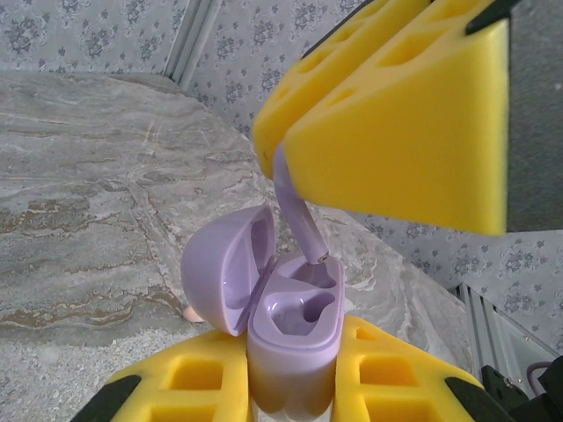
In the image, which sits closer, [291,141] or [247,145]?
[291,141]

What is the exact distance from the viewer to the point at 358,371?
0.212 ft

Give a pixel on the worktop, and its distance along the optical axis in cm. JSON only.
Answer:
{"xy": [88, 176], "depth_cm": 36.4}

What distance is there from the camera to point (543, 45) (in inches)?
1.97

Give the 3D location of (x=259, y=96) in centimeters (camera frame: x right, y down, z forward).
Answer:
(-5.3, -23.4, 70.1)

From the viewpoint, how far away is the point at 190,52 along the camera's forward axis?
71.1cm

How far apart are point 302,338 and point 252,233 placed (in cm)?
3.5

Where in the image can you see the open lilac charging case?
[295, 330]

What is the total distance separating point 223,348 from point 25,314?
0.24 metres

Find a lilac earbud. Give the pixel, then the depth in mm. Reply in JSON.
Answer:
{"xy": [297, 215], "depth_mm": 84}

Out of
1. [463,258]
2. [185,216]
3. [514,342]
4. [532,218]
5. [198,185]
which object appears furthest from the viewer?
[463,258]

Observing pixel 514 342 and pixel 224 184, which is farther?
pixel 514 342

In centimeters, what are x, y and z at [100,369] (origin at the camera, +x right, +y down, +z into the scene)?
(-12.6, 10.8, 23.3)

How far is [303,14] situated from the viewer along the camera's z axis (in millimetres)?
617

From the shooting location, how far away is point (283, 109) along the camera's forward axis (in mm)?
83

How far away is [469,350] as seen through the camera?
1.635 feet

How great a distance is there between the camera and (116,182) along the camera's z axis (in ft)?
1.25

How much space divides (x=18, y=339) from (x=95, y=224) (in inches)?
4.85

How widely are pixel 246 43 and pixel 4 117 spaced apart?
0.45 m

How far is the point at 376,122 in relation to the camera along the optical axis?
0.189 ft
